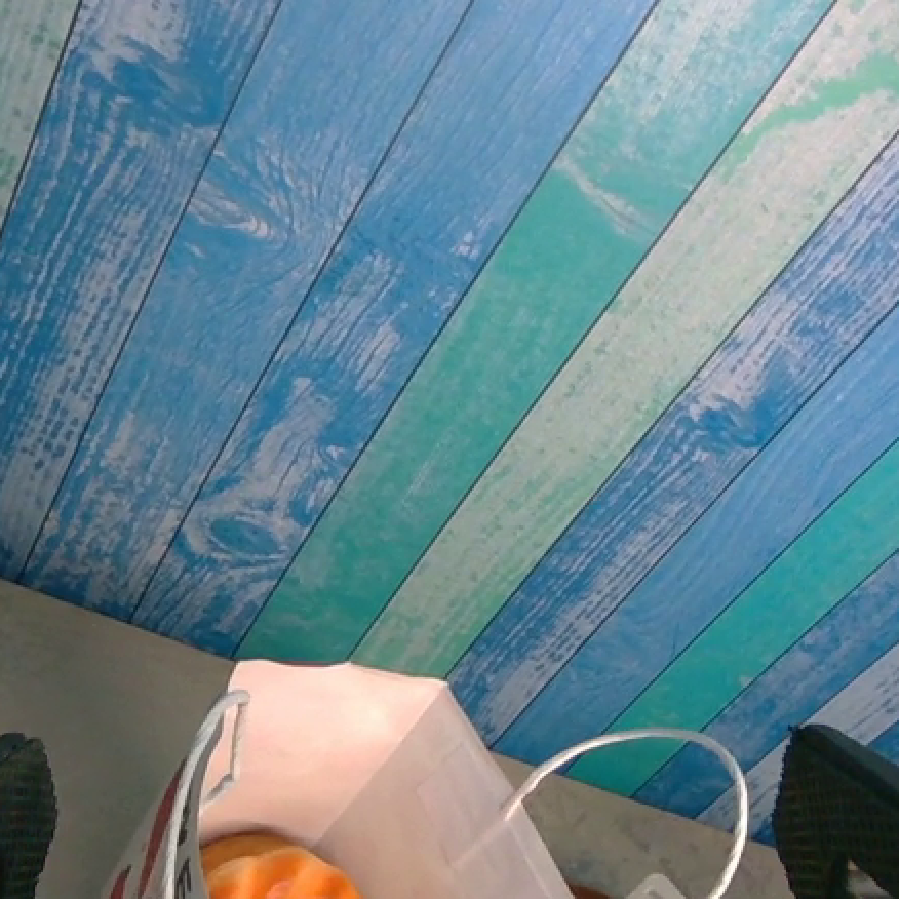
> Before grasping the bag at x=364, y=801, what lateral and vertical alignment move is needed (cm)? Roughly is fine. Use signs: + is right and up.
-3, -27
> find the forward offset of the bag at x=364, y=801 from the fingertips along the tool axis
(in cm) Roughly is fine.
24
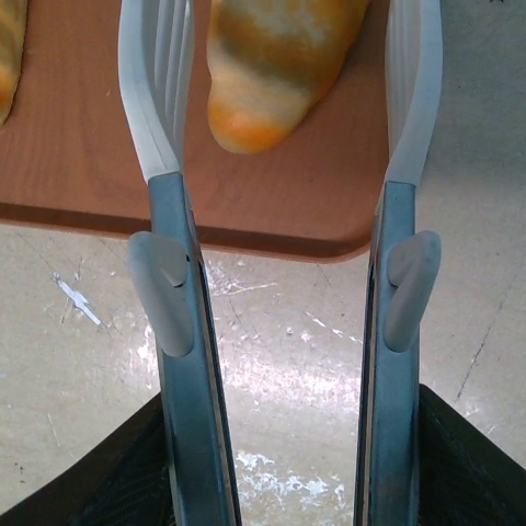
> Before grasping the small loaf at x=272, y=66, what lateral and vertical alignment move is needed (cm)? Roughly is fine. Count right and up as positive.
-1, 6
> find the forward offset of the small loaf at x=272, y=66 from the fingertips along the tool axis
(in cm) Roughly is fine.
11
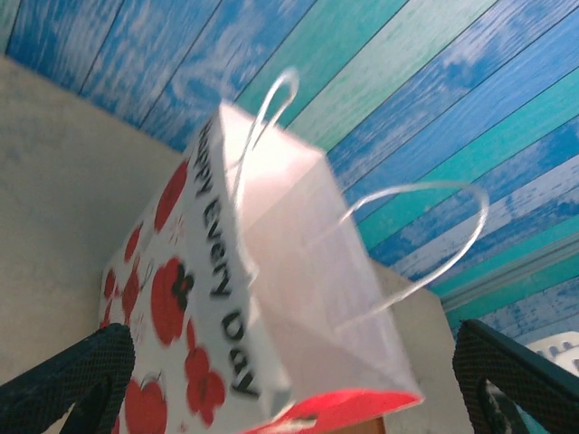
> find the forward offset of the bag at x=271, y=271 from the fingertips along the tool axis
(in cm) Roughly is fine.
22
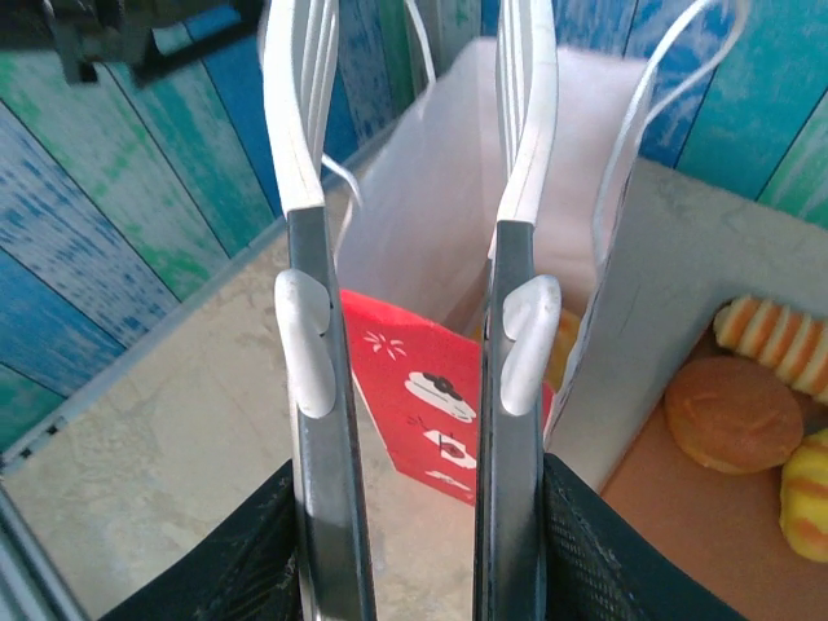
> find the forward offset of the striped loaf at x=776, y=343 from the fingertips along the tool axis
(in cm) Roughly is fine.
29
